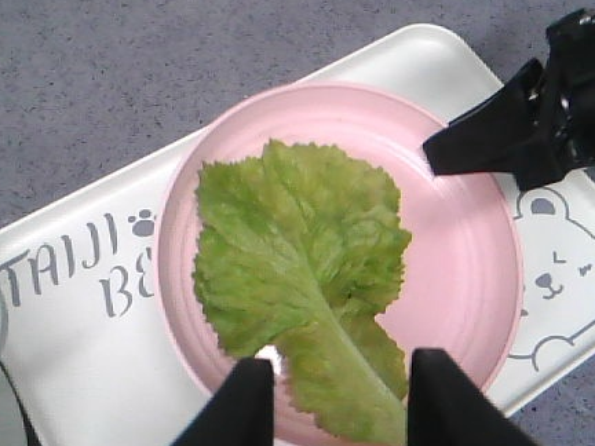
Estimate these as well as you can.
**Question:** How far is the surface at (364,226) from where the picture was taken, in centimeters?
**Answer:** 26.8 cm

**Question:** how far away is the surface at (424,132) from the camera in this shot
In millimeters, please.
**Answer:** 429 mm

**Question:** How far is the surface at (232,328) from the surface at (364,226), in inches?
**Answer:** 5.7 in

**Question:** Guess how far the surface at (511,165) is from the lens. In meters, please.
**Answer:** 0.352 m

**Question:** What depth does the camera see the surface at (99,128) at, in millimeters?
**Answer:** 473 mm

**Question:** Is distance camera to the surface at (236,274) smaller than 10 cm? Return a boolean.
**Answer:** False

